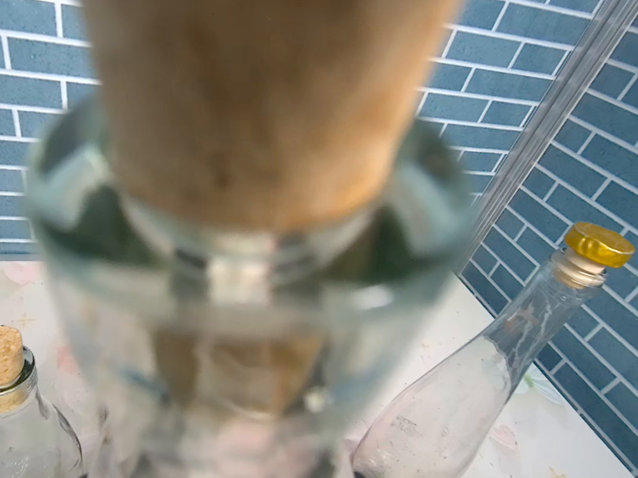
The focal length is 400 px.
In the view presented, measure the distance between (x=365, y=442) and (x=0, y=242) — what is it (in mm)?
579

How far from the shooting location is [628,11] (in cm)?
66.5

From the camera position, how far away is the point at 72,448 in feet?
0.708

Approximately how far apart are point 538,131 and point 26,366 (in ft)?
2.626

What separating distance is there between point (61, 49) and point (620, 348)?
0.846 meters

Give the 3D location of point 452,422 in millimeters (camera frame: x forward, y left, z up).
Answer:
(329, -95, -131)

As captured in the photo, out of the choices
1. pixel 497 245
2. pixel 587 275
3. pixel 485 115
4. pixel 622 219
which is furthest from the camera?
pixel 497 245

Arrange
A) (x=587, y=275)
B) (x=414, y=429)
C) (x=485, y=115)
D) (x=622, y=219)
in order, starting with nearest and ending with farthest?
(x=587, y=275) < (x=414, y=429) < (x=622, y=219) < (x=485, y=115)

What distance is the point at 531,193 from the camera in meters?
0.795

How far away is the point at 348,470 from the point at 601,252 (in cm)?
22.1

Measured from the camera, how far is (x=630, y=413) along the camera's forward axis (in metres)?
0.673

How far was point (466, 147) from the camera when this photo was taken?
766 millimetres

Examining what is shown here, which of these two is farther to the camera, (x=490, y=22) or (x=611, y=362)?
(x=611, y=362)

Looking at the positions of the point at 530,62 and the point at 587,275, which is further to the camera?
the point at 530,62

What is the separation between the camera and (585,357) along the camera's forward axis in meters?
0.722

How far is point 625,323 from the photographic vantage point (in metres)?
0.680

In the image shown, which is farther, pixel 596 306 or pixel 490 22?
pixel 596 306

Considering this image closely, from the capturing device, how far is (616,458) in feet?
2.253

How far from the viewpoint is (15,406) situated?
165mm

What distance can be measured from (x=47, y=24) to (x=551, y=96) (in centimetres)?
74.5

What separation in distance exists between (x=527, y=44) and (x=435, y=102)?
13.5 cm

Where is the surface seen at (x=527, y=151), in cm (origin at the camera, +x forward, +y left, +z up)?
(78.3, -33.2, 13.5)

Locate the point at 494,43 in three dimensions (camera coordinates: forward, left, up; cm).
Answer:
(66.4, -23.7, 26.1)
